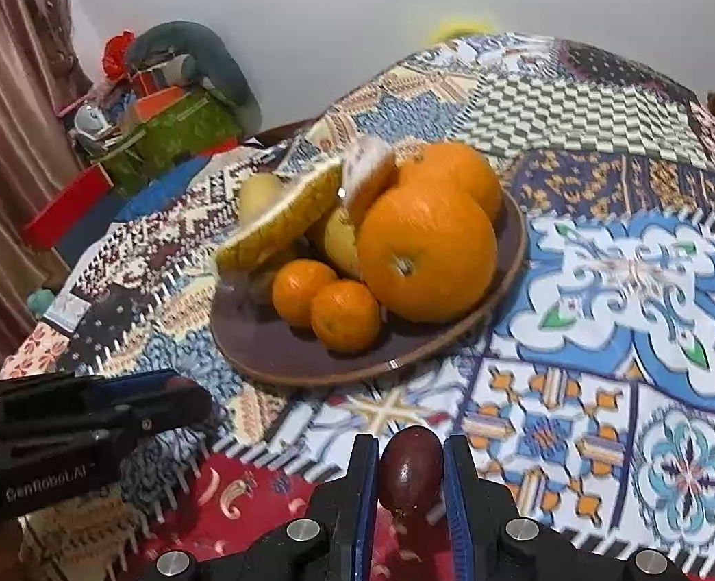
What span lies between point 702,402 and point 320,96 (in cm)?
167.0

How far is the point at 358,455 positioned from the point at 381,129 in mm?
426

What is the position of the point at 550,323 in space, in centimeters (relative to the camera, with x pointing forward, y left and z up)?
(17.7, -8.6, -1.3)

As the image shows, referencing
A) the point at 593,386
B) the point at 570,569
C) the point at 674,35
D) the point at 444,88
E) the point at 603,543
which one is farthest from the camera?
the point at 674,35

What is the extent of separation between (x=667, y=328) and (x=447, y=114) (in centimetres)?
36.7

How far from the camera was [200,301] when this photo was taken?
282mm

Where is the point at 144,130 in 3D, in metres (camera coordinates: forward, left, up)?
(1.369, 0.801, 0.616)

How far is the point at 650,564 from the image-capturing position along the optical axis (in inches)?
1.96

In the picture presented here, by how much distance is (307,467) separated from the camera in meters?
0.16

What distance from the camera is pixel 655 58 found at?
0.96 metres

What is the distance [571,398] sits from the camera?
14.4 cm

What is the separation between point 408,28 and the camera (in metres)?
1.25

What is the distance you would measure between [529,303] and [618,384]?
0.200 ft

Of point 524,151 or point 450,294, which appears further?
point 524,151

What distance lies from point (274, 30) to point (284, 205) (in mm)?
1540

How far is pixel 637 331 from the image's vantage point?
0.513ft

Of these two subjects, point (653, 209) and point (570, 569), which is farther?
point (653, 209)

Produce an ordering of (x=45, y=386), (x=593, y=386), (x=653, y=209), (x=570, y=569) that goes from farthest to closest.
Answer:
(x=653, y=209)
(x=45, y=386)
(x=593, y=386)
(x=570, y=569)

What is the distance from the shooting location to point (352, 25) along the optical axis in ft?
4.27

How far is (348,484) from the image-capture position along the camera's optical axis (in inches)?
3.49

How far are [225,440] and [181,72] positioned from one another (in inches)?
66.13

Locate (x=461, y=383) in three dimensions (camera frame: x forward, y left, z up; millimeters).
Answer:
(167, -42, -38)

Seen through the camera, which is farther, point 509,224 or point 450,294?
point 509,224
